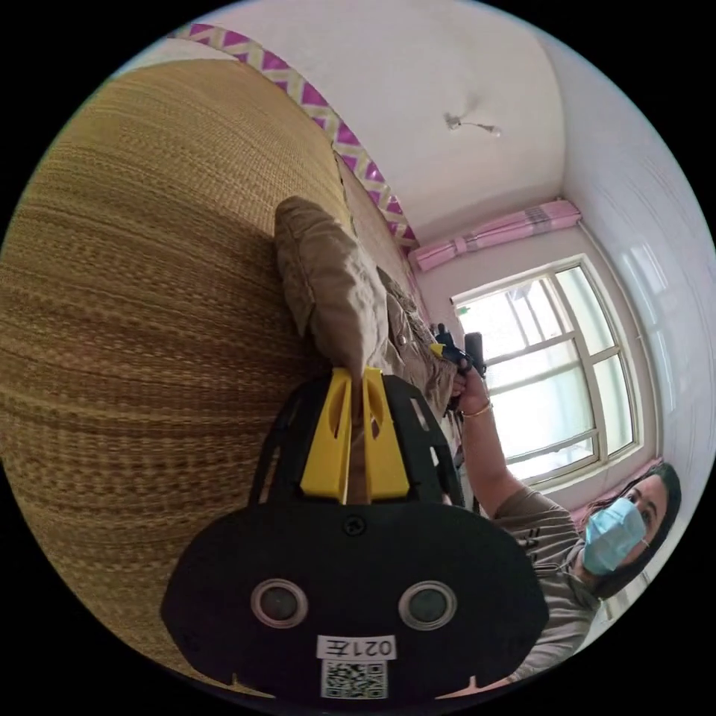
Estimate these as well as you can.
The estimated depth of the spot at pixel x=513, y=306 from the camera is 2.47 m.
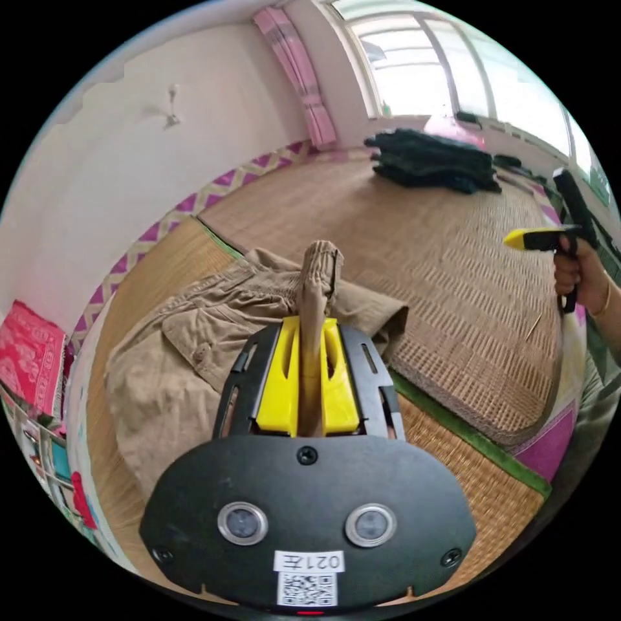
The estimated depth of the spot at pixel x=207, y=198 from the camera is 1.66 m.
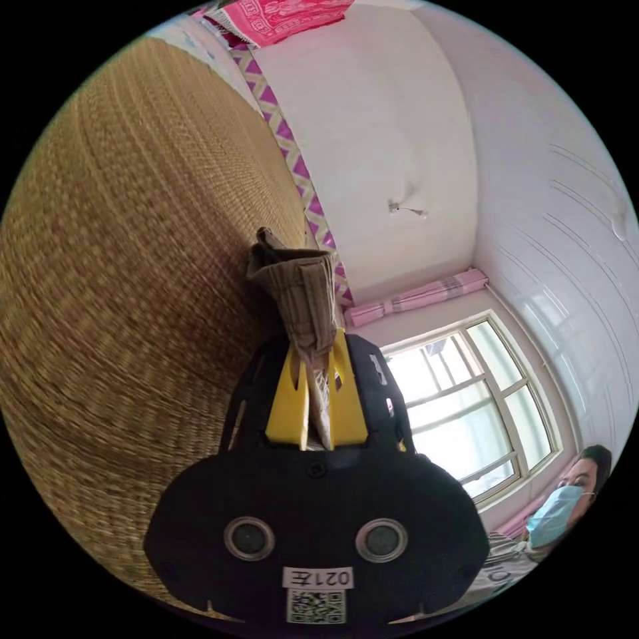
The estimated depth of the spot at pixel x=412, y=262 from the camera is 2.98 m.
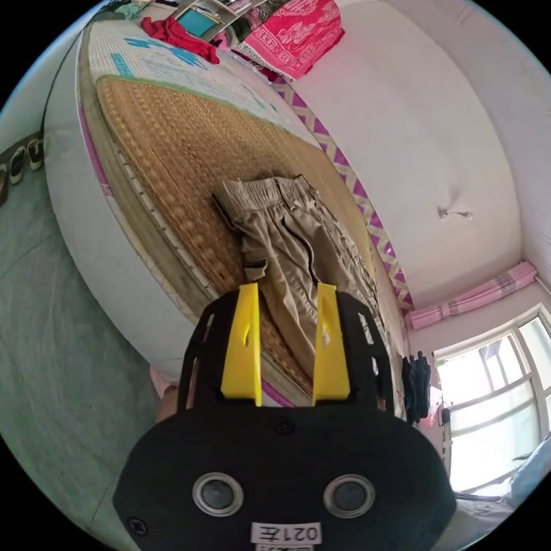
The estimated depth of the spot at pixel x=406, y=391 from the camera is 1.08 m.
